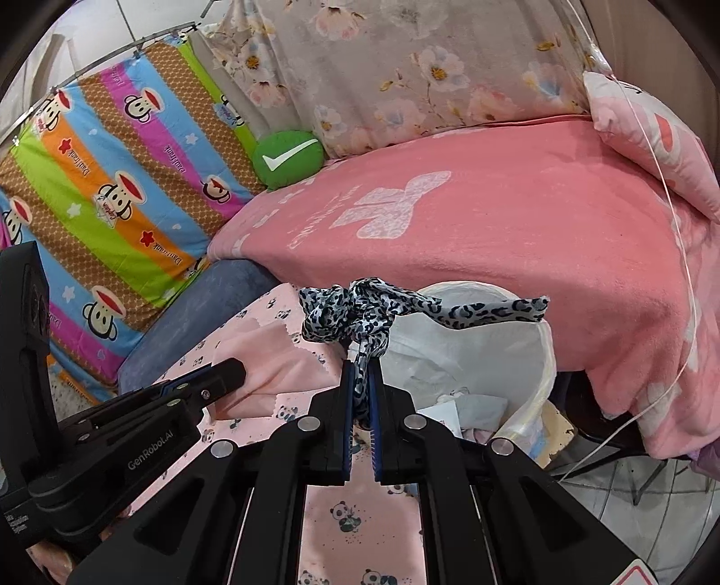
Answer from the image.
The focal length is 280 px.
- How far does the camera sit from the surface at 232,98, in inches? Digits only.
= 38
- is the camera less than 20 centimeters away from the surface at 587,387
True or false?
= False.
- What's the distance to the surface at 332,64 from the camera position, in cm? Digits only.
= 75
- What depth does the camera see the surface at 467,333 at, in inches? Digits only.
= 16
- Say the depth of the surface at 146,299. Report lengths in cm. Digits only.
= 88
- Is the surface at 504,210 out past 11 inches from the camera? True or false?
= True.
